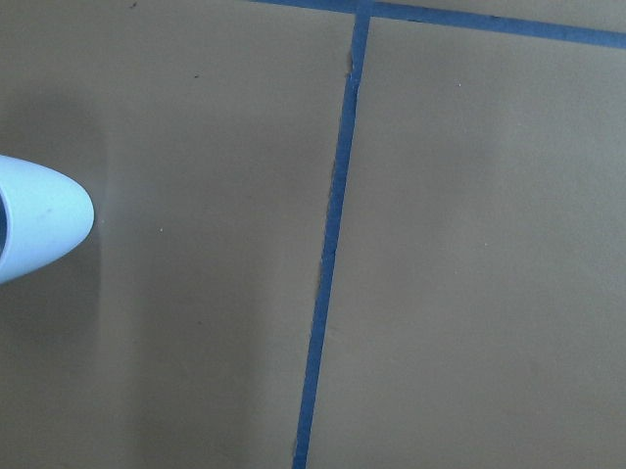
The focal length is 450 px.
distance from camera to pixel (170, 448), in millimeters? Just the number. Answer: 348
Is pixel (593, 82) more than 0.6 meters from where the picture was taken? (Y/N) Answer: N.
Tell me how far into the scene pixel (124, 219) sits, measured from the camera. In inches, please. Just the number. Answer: 13.1
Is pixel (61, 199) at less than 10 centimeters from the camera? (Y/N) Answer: N.
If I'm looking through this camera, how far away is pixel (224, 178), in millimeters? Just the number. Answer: 327
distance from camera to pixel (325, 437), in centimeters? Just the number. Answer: 34.3
